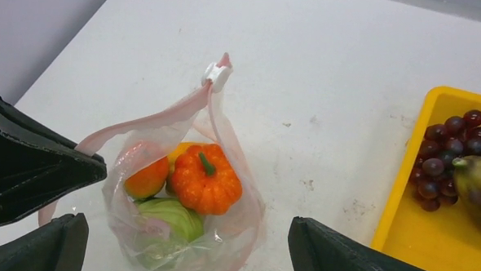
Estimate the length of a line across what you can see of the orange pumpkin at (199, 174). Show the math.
Actual size ≈ 7.9 cm
Edge pixels: (186, 150), (222, 213)
Size in the image = √((222 - 186)² + (213 - 150)²) = 73 px
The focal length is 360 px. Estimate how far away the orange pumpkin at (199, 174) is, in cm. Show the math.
Distance from the camera = focal length · actual size / size in the image = 360 · 7.9 / 73 = 39.0 cm
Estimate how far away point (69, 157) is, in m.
0.226
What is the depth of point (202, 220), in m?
0.422
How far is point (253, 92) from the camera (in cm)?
54.2
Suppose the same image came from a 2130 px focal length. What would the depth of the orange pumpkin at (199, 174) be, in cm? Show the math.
Distance from the camera = focal length · actual size / size in the image = 2130 · 7.9 / 73 = 230.5 cm
